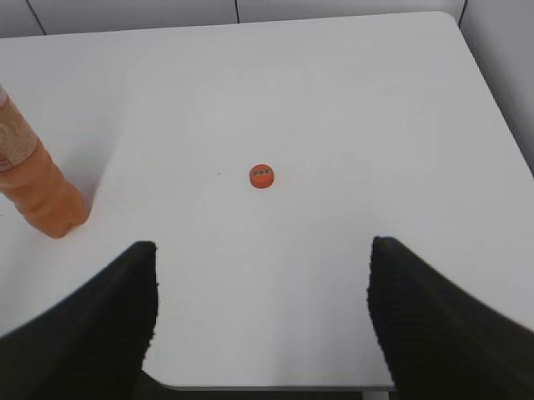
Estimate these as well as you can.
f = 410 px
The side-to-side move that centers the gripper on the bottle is 219 mm left.
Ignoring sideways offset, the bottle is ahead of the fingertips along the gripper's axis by 289 mm.
